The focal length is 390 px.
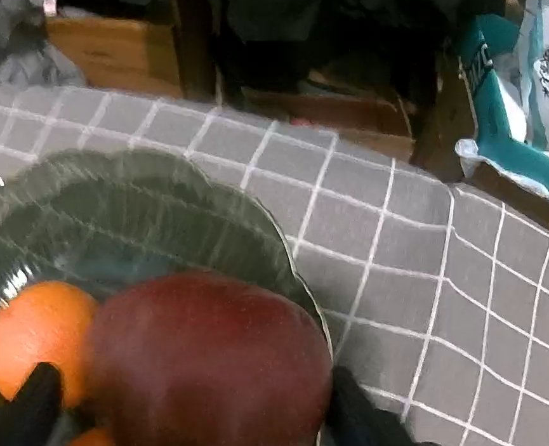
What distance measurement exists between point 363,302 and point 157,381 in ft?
0.463

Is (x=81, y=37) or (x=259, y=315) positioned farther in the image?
(x=81, y=37)

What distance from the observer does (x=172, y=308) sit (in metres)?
0.084

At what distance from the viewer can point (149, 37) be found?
0.621 meters

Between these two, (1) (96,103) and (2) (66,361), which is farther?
(1) (96,103)

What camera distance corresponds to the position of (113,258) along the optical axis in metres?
0.208

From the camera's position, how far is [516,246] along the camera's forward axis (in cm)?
21.1

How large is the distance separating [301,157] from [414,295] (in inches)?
4.07

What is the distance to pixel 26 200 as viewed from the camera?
20.5 centimetres

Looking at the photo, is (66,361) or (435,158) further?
(435,158)

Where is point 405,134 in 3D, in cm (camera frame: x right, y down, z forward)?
(20.6, -13.9, 57.5)

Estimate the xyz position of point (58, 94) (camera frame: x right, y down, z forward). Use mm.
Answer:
(-163, -107, 263)

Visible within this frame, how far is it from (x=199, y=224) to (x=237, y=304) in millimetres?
111

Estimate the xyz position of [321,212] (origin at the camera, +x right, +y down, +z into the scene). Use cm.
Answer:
(2.6, -0.6, 21.9)

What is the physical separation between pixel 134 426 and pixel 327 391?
0.048m

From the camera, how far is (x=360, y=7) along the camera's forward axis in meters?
0.450

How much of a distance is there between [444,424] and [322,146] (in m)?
0.171

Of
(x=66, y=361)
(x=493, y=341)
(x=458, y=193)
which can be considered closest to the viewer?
(x=66, y=361)

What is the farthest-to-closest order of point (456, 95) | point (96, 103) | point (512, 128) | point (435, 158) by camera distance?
point (435, 158)
point (456, 95)
point (512, 128)
point (96, 103)

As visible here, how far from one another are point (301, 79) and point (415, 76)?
21.3 cm

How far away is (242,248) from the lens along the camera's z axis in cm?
17.0

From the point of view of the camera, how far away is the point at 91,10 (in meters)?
0.666

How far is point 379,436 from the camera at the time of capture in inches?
2.99
